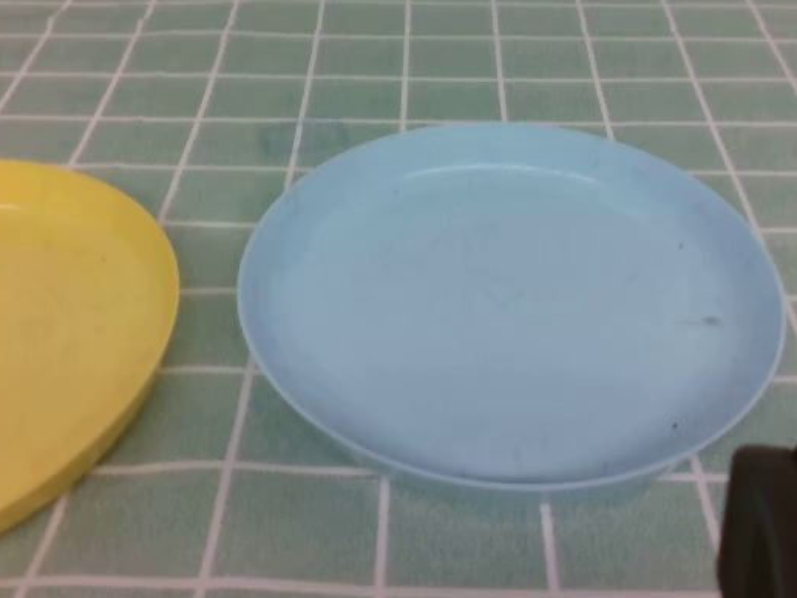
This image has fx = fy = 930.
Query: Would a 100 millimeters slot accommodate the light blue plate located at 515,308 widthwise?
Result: no
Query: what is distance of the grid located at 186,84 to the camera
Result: ~450 millimeters
